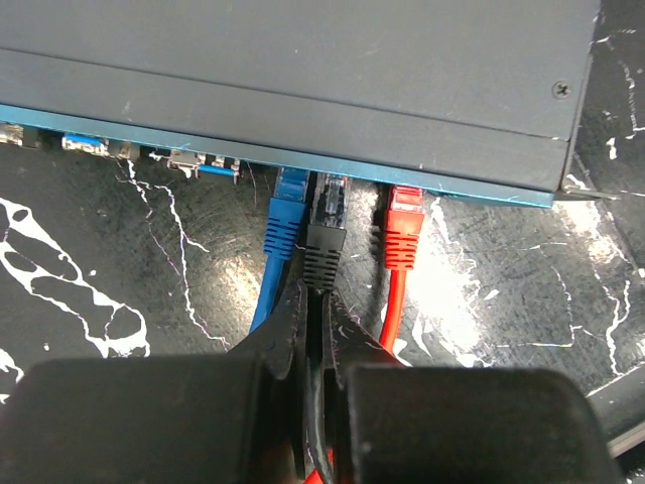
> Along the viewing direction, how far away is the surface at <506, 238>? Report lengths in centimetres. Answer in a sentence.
Relative to the camera, the surface at <506, 238> sits at a depth of 16.5 cm.
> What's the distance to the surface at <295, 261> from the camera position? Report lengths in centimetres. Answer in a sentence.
The estimated depth of the surface at <295, 261> from the camera is 16.1 cm.
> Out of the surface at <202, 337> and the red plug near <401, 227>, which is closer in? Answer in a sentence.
From the camera's viewpoint, the closer of the surface at <202, 337> and the red plug near <401, 227> is the red plug near <401, 227>.
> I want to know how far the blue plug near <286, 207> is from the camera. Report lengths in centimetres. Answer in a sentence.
The blue plug near <286, 207> has a depth from the camera of 14.3 cm.
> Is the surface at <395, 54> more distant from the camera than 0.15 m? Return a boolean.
false
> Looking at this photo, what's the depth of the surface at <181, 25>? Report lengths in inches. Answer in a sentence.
The estimated depth of the surface at <181, 25> from the camera is 4.5 in.
